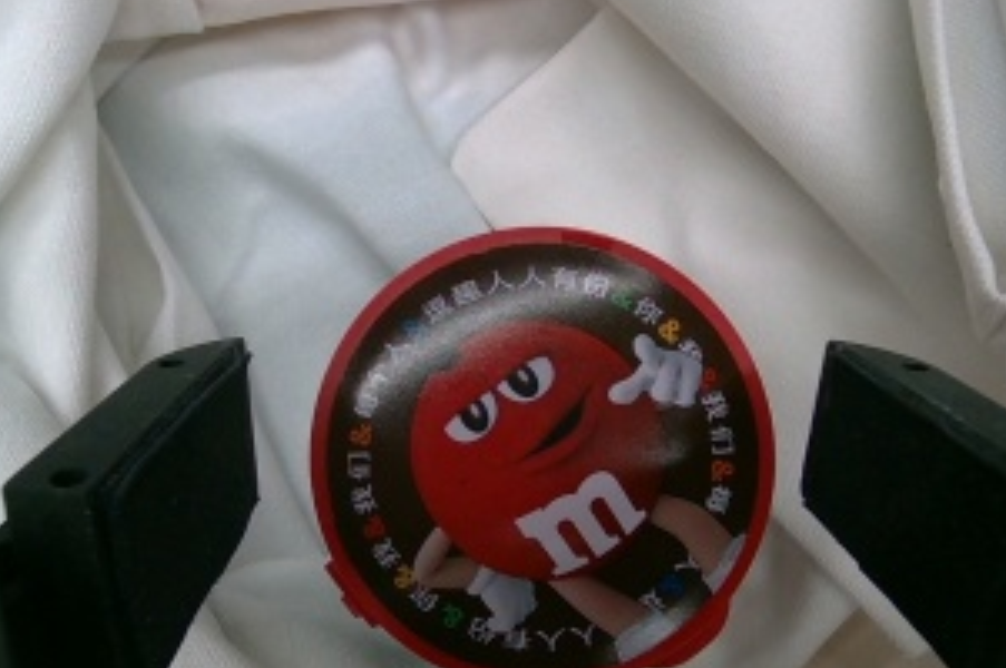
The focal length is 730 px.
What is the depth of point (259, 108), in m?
0.180
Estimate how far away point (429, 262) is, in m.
0.102
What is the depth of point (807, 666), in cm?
15.8
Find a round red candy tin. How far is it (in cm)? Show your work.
Pixel: (546, 439)
Opposite edges: (316, 436), (768, 481)
Apparent size = √((768 − 316)² + (481 − 436)²) = 454 px
True size ≈ 6.2 cm
Distance = focal length × true size / apparent size = 730 × 6.2 / 454 = 10.0 cm
